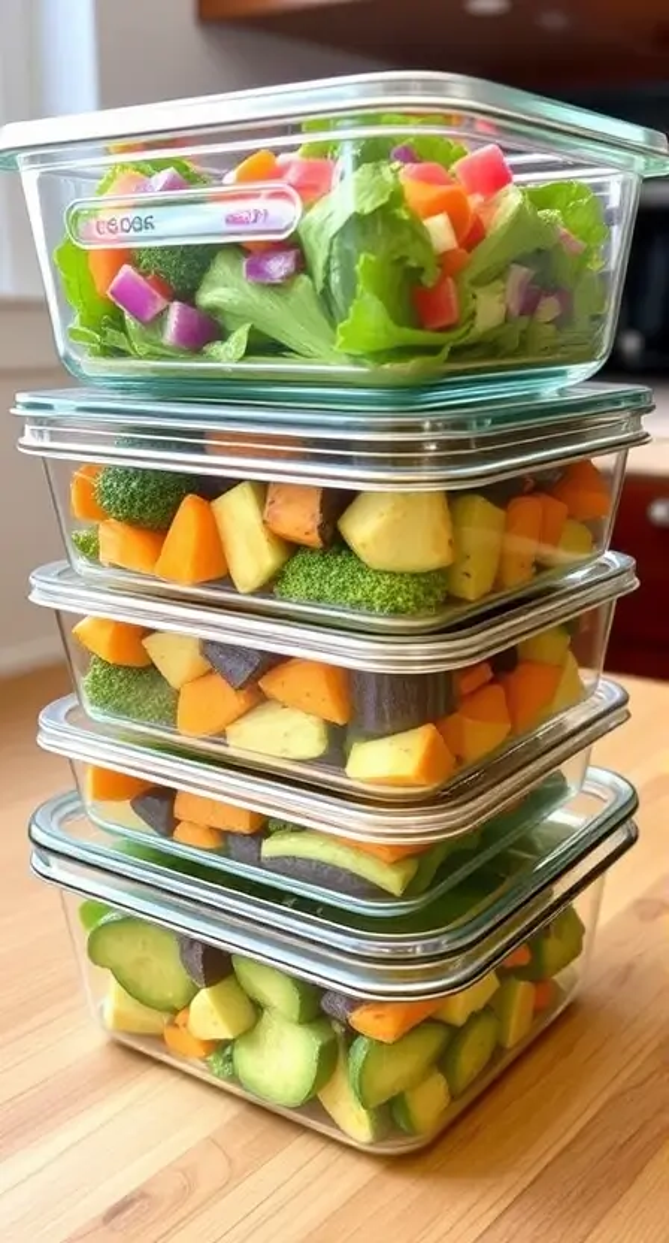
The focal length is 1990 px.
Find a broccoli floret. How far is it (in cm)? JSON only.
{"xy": [359, 584], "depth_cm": 57.5}
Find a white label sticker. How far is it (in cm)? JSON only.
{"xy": [185, 215], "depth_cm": 58.7}
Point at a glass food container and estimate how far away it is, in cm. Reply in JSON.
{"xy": [335, 502], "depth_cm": 58.5}
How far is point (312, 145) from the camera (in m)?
0.555
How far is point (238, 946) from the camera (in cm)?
61.3
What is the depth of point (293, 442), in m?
0.579
